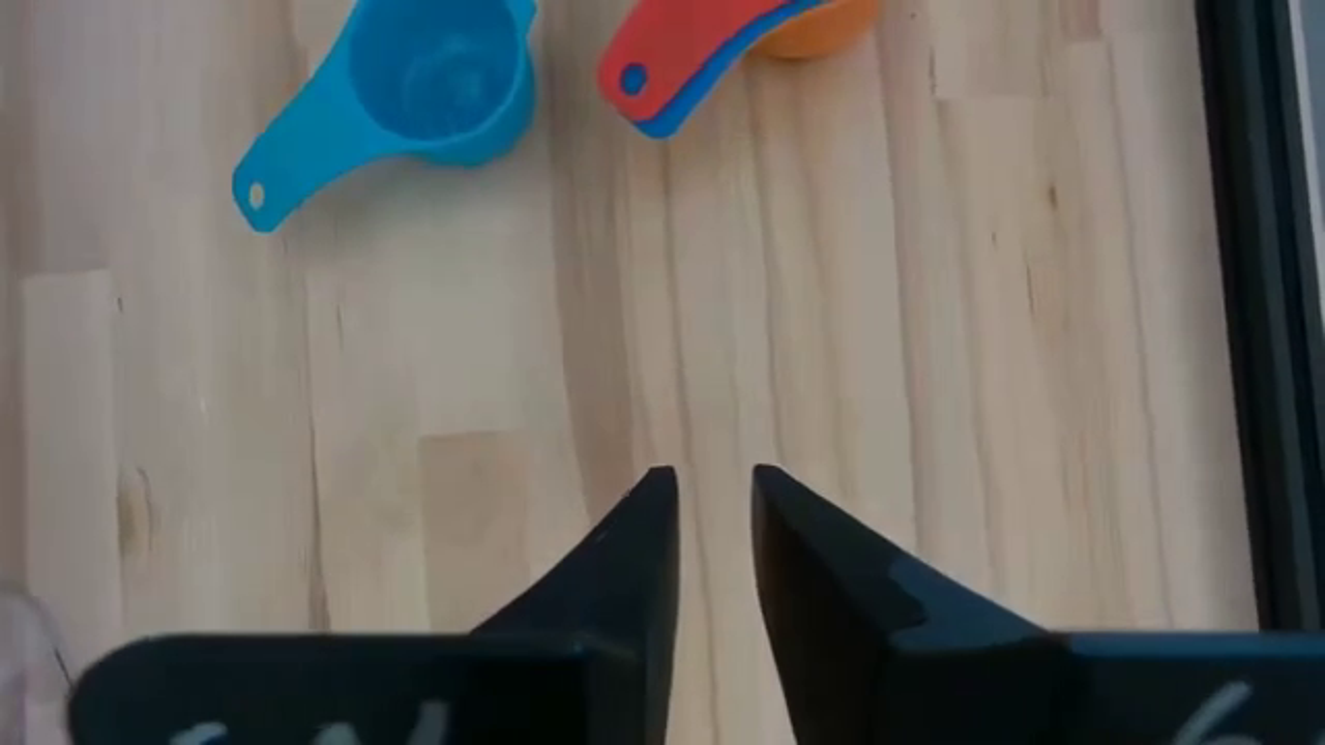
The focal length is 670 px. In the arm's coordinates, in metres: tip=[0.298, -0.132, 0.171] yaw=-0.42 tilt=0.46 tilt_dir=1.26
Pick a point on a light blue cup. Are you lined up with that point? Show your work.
Light blue cup: pixel (421, 85)
Going straight down, the gripper lands at: (700, 458)
Offset right in the picture ≈ -0.120 m
Offset up in the picture ≈ 0.159 m
Picture right, in the arm's axes = (cos(yaw), sin(yaw)) = (cos(-0.42), sin(-0.42)) = (0.913, -0.408)
Picture up, in the arm's axes = (-sin(yaw), cos(yaw)) = (0.408, 0.913)
Move = offset right × picture right + offset up × picture up = -0.120 × (0.913, -0.408) + 0.159 × (0.408, 0.913) = (-0.045, 0.194) m
Goal = tip + move = (0.298, -0.132) + (-0.045, 0.194) = (0.253, 0.062) m
Distance to move = √((-0.045)² + 0.194²) = 0.199 m
Lined up (within 0.02 m)? 0.199 ≥ 0.02, so no
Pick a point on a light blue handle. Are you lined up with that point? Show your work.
Light blue handle: pixel (324, 137)
Going straight down, the gripper lands at: (700, 458)
Offset right in the picture ≈ -0.146 m
Offset up in the picture ≈ 0.123 m
Picture right, in the arm's axes = (cos(yaw), sin(yaw)) = (cos(-0.42), sin(-0.42)) = (0.913, -0.408)
Picture up, in the arm's axes = (-sin(yaw), cos(yaw)) = (0.408, 0.913)
Move = offset right × picture right + offset up × picture up = -0.146 × (0.913, -0.408) + 0.123 × (0.408, 0.913) = (-0.083, 0.172) m
Goal = tip + move = (0.298, -0.132) + (-0.083, 0.172) = (0.215, 0.040) m
Distance to move = √((-0.083)² + 0.172²) = 0.191 m
Lined up (within 0.02 m)? 0.191 ≥ 0.02, so no
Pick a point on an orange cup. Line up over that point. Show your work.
Orange cup: pixel (812, 42)
Going straight down, the gripper lands at: (700, 458)
Offset right in the picture ≈ 0.045 m
Offset up in the picture ≈ 0.169 m
Picture right, in the arm's axes = (cos(yaw), sin(yaw)) = (cos(-0.42), sin(-0.42)) = (0.913, -0.408)
Picture up, in the arm's axes = (-sin(yaw), cos(yaw)) = (0.408, 0.913)
Move = offset right × picture right + offset up × picture up = 0.045 × (0.913, -0.408) + 0.169 × (0.408, 0.913) = (0.110, 0.136) m
Goal = tip + move = (0.298, -0.132) + (0.110, 0.136) = (0.408, 0.004) m
Distance to move = √(0.110² + 0.136²) = 0.175 m
Lined up to begin with (within 0.02 m)? 0.175 ≥ 0.02, so no
